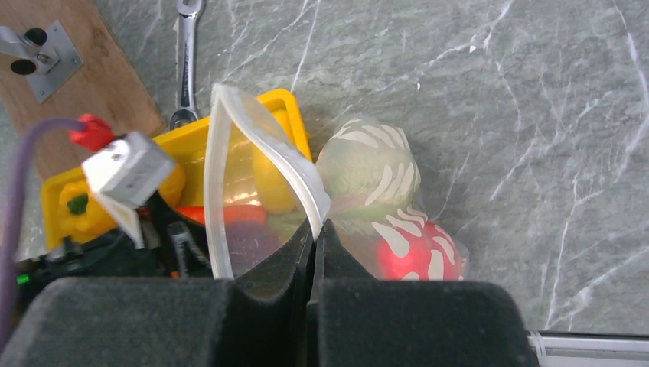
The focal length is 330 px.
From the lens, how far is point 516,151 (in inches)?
14.40

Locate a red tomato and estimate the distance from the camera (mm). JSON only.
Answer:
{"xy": [413, 254], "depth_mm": 277}

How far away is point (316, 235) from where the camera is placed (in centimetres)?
12.0

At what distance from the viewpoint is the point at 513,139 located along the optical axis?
368 mm

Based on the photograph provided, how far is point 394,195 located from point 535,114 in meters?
0.20

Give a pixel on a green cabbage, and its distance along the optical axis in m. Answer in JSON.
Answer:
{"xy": [363, 163], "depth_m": 0.294}

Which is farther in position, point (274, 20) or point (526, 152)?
point (274, 20)

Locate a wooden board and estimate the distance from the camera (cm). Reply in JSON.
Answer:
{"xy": [84, 92], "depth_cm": 50.3}

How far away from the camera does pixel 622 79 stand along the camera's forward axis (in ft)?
1.14

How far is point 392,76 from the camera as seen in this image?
407 mm

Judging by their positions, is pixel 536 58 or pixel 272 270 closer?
pixel 272 270

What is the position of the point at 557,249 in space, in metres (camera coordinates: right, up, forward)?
(0.240, -0.072, 0.348)

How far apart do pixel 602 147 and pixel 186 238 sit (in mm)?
411

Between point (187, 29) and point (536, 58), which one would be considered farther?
point (187, 29)

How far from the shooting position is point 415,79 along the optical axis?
0.40 meters

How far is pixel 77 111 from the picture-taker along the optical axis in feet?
1.65

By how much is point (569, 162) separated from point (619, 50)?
132 mm

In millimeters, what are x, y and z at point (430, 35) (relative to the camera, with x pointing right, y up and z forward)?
(121, 178, 400)

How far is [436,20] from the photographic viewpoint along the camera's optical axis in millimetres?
401

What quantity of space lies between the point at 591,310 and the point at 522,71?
0.26 m
